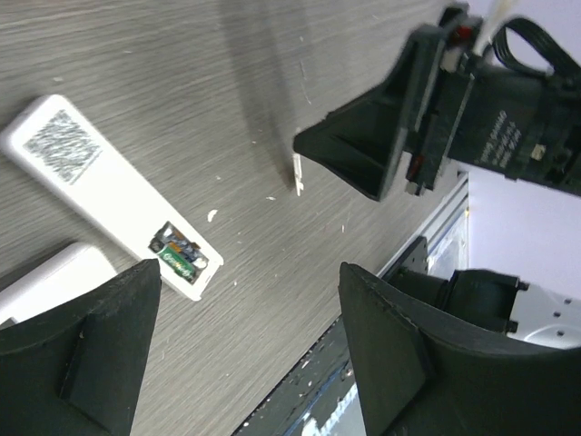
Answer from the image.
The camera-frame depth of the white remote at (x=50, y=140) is 7.2 in.
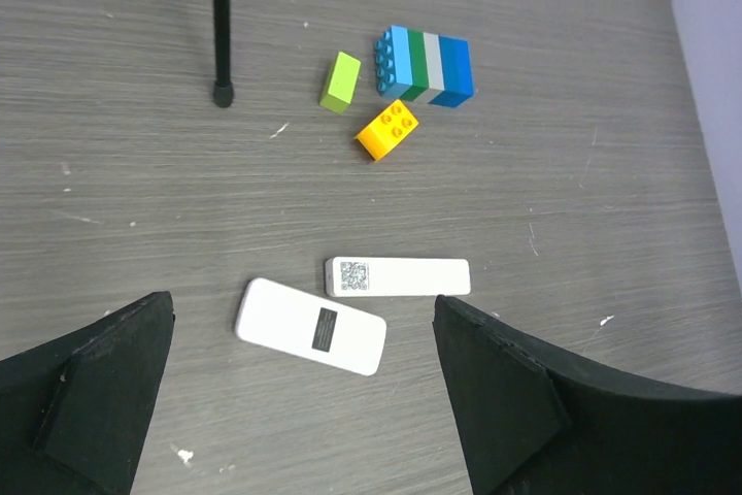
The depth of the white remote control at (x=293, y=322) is 14.9 in.
